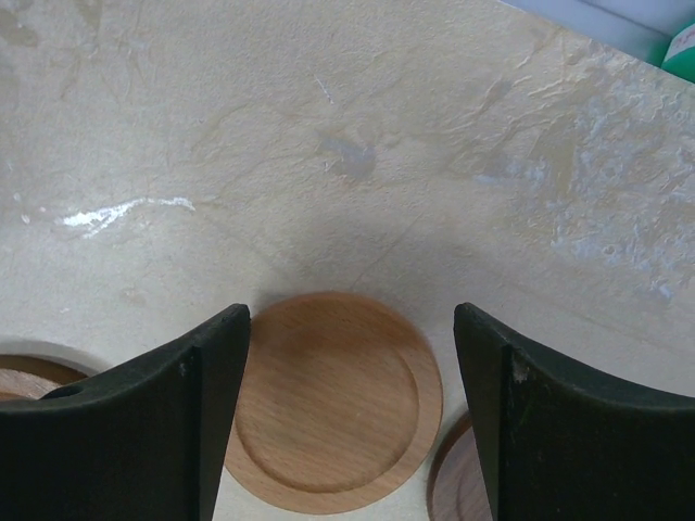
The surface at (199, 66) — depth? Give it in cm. 14.5 cm.
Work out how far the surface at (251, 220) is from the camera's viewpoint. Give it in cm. 15.5 cm.
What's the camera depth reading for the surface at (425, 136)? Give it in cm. 15.6 cm.
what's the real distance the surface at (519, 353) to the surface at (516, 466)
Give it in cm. 2.5 cm.
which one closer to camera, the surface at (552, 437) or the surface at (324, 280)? The surface at (552, 437).
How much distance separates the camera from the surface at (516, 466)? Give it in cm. 9.5 cm.
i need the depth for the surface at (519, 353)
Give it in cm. 9.7 cm.
